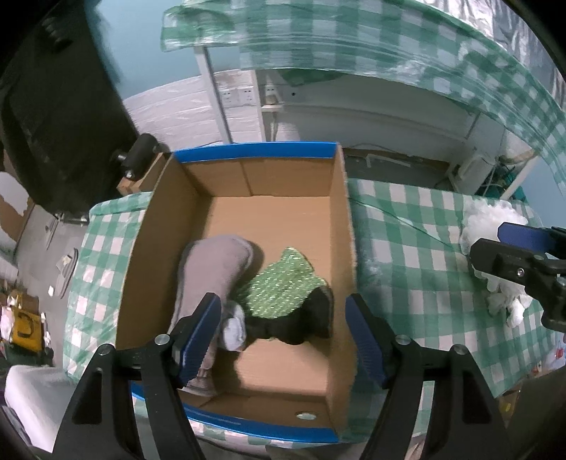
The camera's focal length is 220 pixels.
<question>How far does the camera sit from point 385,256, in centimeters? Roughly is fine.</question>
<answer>28 cm</answer>
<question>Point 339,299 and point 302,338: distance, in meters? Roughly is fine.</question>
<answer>0.06 m</answer>
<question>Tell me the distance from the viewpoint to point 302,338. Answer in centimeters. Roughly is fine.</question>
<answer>23 cm</answer>
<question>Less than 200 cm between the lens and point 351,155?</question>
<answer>yep</answer>
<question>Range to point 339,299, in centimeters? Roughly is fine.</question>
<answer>21 cm</answer>
